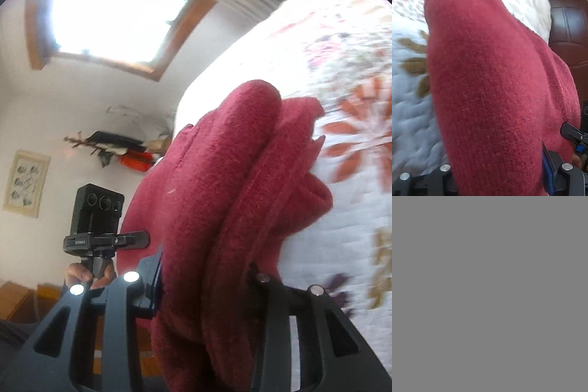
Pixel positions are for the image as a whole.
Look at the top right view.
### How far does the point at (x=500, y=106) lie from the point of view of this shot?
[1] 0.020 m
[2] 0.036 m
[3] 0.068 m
[3] 0.068 m

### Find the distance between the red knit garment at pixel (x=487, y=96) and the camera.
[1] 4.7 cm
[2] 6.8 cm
[2] 6.8 cm

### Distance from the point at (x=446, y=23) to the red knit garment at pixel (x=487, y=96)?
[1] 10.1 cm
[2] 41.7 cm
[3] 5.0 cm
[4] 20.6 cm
[3] 5.0 cm

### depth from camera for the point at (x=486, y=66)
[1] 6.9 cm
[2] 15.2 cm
[1] 6.9 cm

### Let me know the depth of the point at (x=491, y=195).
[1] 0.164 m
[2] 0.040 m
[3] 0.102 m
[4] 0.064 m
[4] 0.064 m

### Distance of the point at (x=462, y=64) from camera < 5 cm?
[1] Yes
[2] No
[2] No

